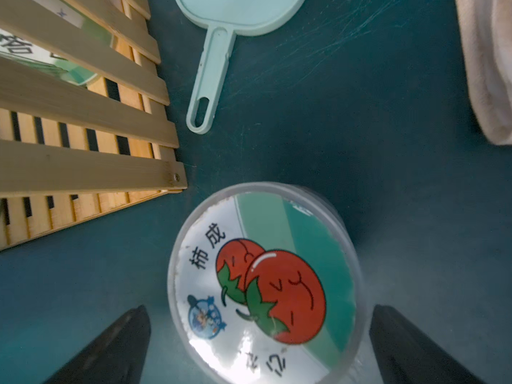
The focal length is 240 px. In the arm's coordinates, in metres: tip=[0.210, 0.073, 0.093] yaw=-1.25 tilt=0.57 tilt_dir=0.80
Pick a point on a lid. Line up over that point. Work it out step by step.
Lid: at (265, 286)
Where the gripper would land: (260, 321)
Error right in the picture ≈ 0.002 m
Error up in the picture ≈ 0.014 m
Picture right, in the arm's axes = (cos(yaw), sin(yaw)) = (cos(-1.25), sin(-1.25)) = (0.315, -0.949)
Picture up, in the arm's axes = (-sin(yaw), cos(yaw)) = (0.949, 0.315)
Move = error right × picture right + error up × picture up = 0.002 × (0.315, -0.949) + 0.014 × (0.949, 0.315) = (0.014, 0.003) m
Goal = tip + move = (0.210, 0.073) + (0.014, 0.003) = (0.224, 0.076) m
Distance to move = √(0.014² + 0.003²) = 0.014 m
Lined up to begin with (within 0.02 m)? 0.014 < 0.02, so yes
